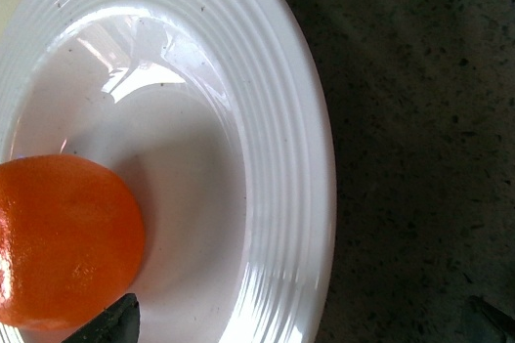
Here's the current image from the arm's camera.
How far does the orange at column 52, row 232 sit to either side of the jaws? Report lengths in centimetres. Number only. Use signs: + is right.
-8.5

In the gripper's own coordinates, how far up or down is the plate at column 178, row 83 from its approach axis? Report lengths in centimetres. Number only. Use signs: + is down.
-3.8

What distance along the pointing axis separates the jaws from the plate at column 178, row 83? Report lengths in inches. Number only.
3.5

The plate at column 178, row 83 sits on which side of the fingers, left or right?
left

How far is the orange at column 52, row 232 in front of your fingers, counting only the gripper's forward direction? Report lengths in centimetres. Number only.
4.1

